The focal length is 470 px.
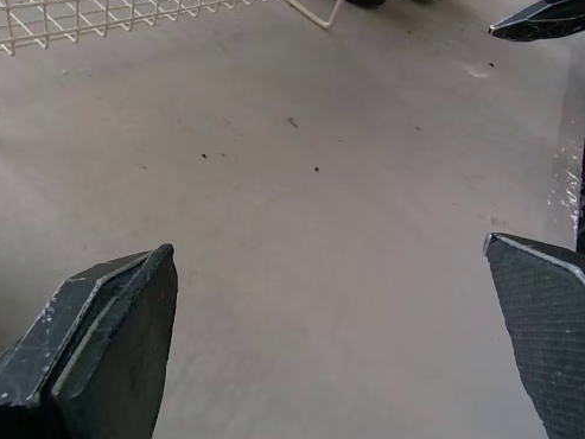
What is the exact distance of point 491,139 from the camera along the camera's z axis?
1.067ft

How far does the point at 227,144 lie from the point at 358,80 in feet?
0.414

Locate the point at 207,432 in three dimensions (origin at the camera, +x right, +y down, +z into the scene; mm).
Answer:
(-26, 65, 139)

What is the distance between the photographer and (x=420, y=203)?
0.821 feet

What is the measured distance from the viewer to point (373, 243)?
8.56 inches

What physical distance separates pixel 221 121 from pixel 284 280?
0.092 m

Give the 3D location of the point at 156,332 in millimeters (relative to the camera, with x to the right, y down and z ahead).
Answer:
(-25, 21, 84)

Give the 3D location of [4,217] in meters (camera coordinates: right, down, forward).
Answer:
(-0.100, -0.001, 0.158)

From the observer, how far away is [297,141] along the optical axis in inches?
9.62

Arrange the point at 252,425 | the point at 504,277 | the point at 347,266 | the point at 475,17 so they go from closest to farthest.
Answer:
the point at 504,277 < the point at 252,425 < the point at 347,266 < the point at 475,17

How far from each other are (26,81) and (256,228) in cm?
11.9

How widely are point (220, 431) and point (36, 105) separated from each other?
15.2 cm

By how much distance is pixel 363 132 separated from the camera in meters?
0.272

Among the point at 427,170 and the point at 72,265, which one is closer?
the point at 72,265

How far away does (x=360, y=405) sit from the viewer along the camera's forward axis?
6.42 inches

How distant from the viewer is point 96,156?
190mm

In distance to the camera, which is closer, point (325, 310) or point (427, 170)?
point (325, 310)

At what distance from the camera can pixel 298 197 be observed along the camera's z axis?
0.218 m

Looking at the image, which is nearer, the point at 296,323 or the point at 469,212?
the point at 296,323

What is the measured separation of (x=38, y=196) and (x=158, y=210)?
43 millimetres

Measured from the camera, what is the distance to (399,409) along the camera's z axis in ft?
0.549

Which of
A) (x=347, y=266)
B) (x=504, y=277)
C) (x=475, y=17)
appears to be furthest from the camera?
(x=475, y=17)

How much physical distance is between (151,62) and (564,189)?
27.3 cm
